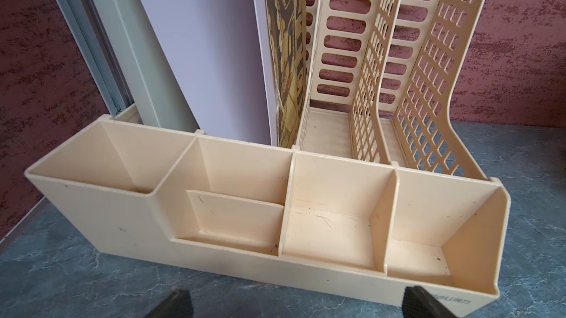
the tan slotted file organizer seen at (303, 217) axial distance ahead of gripper: 10.8cm
sideways move to the tan slotted file organizer seen at (303, 217): 0.6cm right
